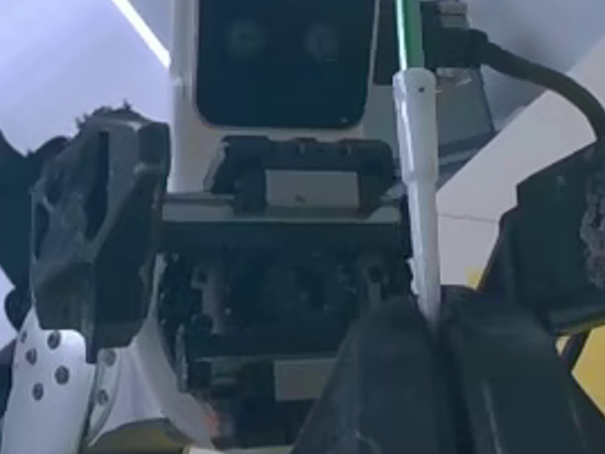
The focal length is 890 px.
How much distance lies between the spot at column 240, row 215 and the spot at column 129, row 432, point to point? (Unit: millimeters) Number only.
130
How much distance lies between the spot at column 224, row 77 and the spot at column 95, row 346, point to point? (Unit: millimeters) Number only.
73
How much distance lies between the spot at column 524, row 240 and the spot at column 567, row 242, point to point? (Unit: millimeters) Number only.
14
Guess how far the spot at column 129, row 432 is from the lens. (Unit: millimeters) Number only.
281
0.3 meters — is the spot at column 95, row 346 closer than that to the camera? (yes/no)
Yes
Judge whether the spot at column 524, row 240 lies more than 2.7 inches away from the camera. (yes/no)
Yes
